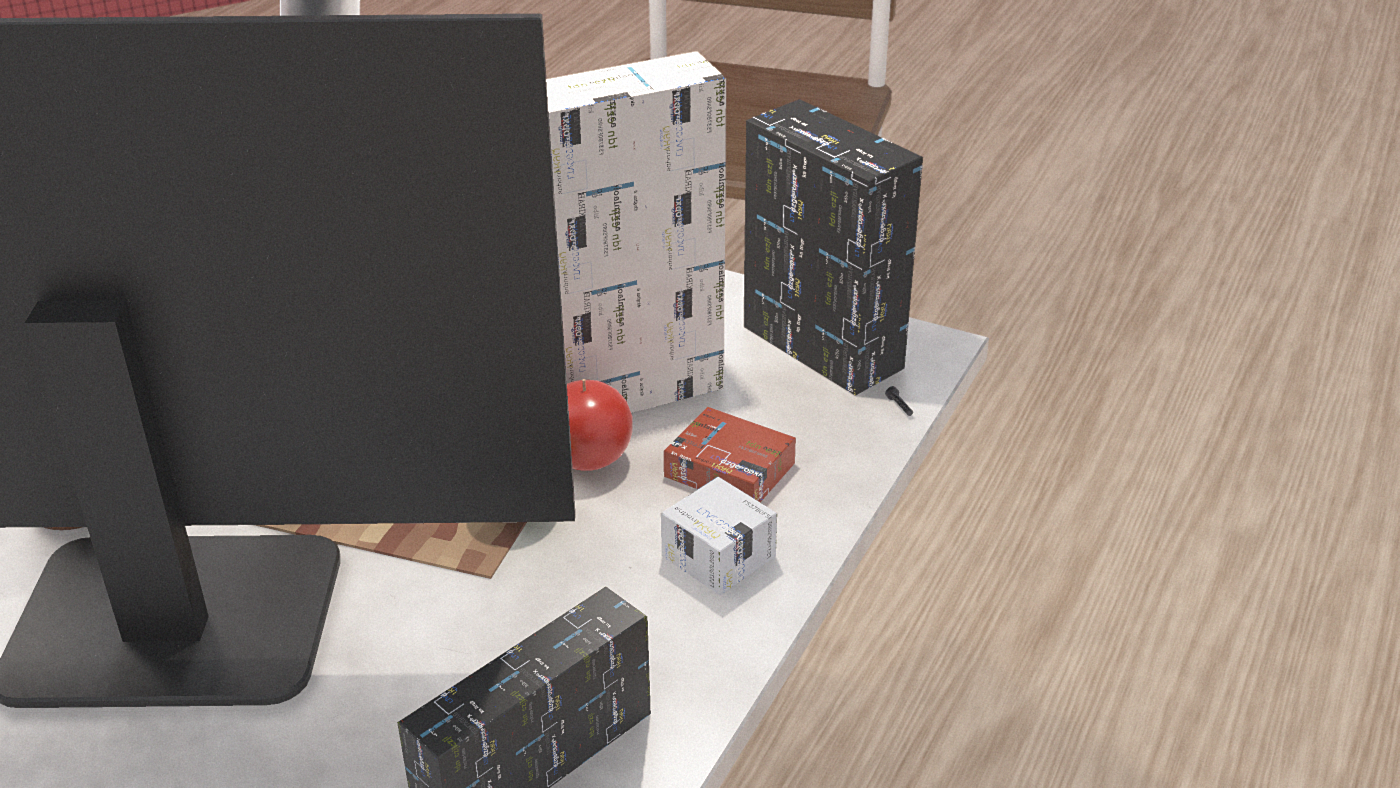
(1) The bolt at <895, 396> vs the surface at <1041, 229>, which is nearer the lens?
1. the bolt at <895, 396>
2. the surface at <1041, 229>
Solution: 1
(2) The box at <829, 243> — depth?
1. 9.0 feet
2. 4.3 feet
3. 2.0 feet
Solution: 2
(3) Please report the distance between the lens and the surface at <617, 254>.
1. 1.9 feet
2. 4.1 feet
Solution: 2
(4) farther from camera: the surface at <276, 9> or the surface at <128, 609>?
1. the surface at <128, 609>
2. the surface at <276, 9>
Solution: 2
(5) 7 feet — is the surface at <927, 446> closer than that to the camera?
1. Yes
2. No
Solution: 1
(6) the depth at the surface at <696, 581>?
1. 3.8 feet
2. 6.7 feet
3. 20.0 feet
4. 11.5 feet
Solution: 1
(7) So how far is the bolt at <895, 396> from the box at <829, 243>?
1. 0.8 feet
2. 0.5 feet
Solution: 2
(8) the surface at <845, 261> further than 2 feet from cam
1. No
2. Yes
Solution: 2
